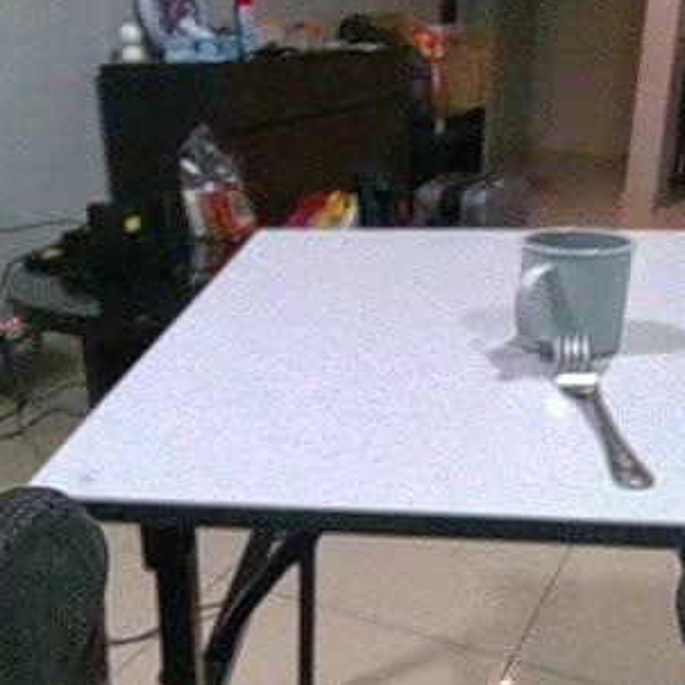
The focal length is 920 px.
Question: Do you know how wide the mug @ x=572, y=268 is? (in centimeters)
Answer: Probably around 7 centimeters.

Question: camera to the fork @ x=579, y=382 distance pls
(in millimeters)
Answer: About 578 millimeters.

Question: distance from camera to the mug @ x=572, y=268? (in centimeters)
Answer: Approximately 60 centimeters.

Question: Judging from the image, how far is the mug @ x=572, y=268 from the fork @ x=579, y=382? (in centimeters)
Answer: Just about 8 centimeters.

